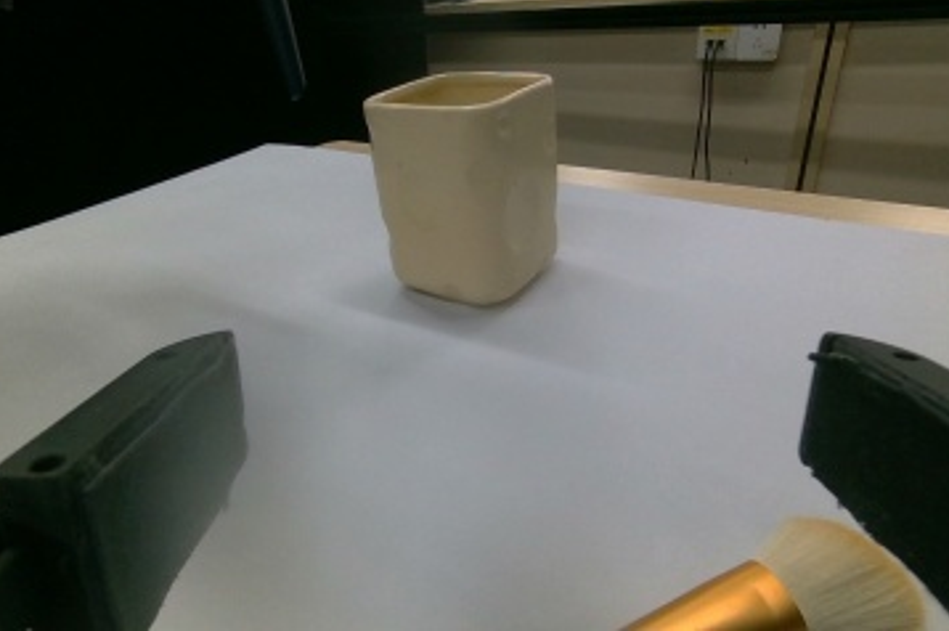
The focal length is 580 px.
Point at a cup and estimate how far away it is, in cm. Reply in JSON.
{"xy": [465, 181], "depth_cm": 27.4}
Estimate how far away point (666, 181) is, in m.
0.513
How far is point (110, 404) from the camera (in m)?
0.067
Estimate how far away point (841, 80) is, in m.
1.235
